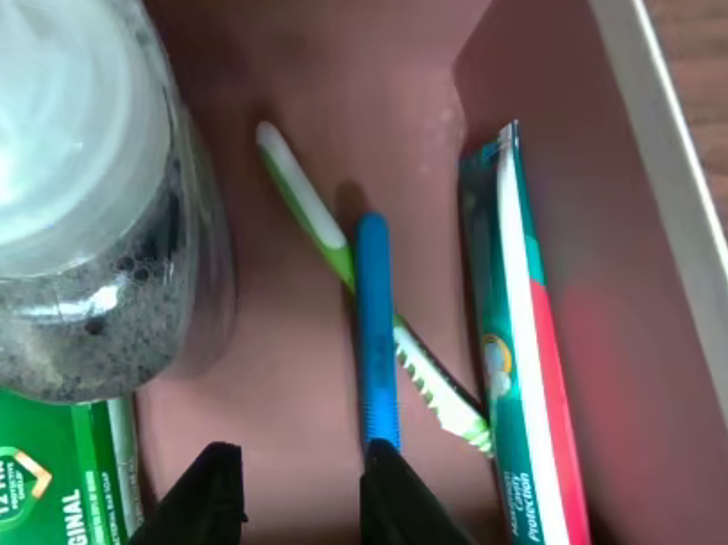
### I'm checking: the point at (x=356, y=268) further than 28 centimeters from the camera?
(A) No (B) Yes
(A) No

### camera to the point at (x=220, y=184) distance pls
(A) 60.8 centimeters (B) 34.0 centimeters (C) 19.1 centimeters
(C) 19.1 centimeters

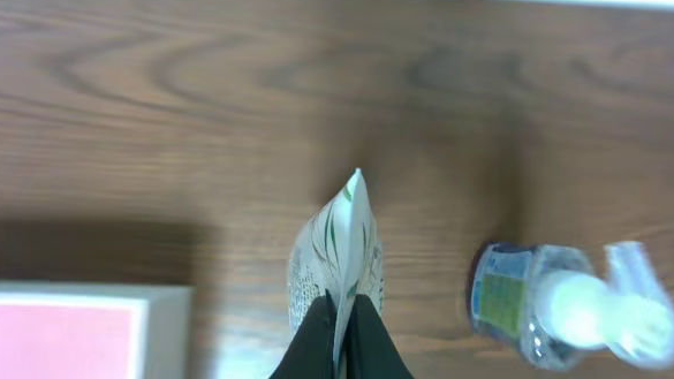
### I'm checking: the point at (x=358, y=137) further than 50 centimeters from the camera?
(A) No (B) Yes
(A) No

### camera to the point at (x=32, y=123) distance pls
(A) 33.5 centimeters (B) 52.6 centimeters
(A) 33.5 centimeters

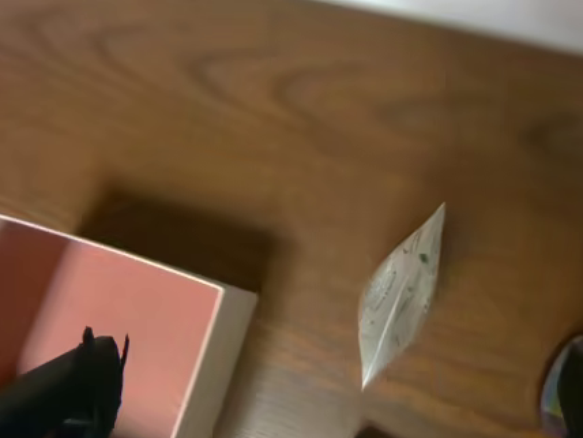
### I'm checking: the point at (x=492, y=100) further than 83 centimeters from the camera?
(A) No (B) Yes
(A) No

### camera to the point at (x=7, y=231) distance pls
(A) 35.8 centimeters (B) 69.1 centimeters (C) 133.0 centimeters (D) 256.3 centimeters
(A) 35.8 centimeters

